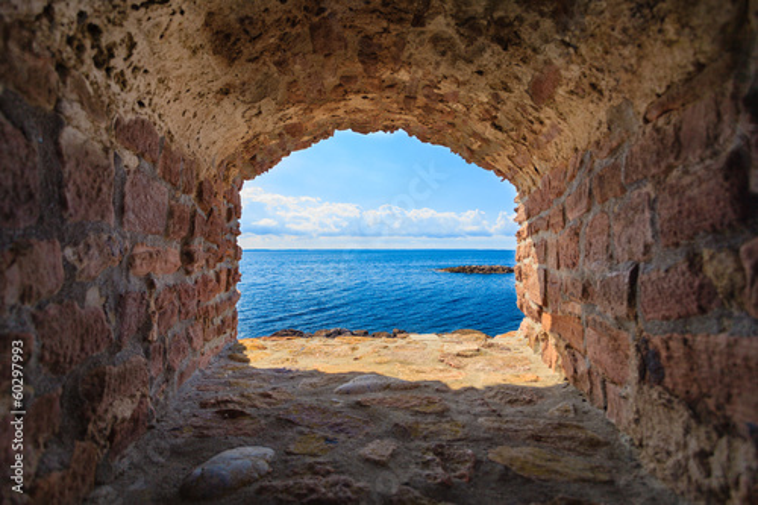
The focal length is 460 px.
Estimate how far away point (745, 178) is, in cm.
67.0
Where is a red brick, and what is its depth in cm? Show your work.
Position in the image: (704, 200)
Endpoints: (660, 229), (748, 167)
Apparent span = sqrt((748 - 660)^2 + (229 - 167)^2) = 108 px
Physical span: about 17.0 cm
Depth = focal length * physical span / apparent span = 460 * 17.0 / 108 = 72.4 cm
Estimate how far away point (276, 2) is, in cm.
92.3
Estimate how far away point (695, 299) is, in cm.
75.1
